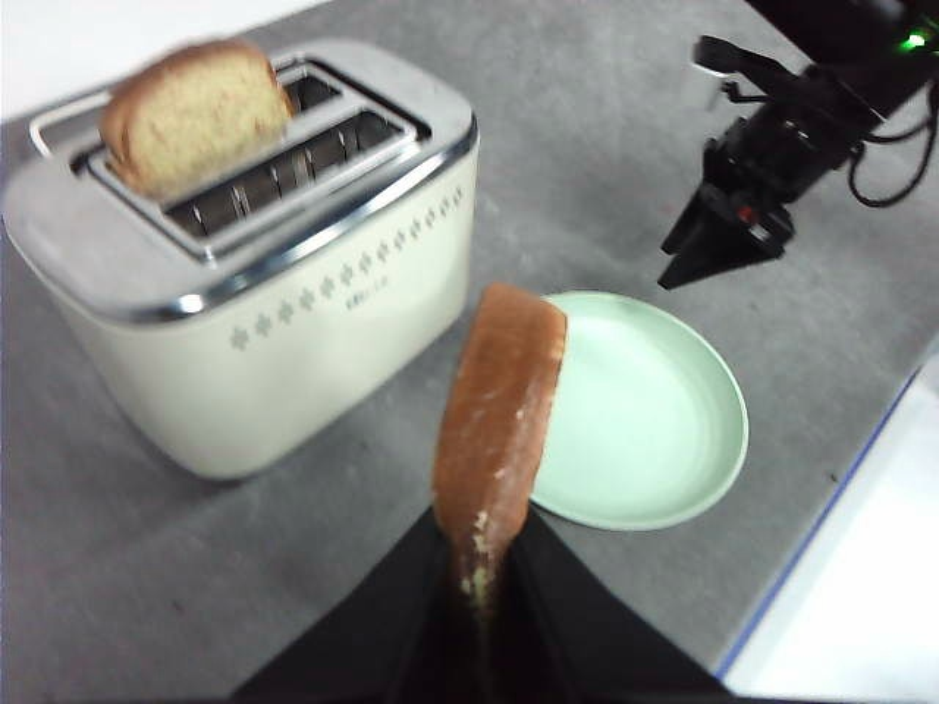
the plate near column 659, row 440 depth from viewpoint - 0.487 meters
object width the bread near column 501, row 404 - 0.016 meters
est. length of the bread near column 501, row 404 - 0.050 meters
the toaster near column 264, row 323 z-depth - 0.337 meters
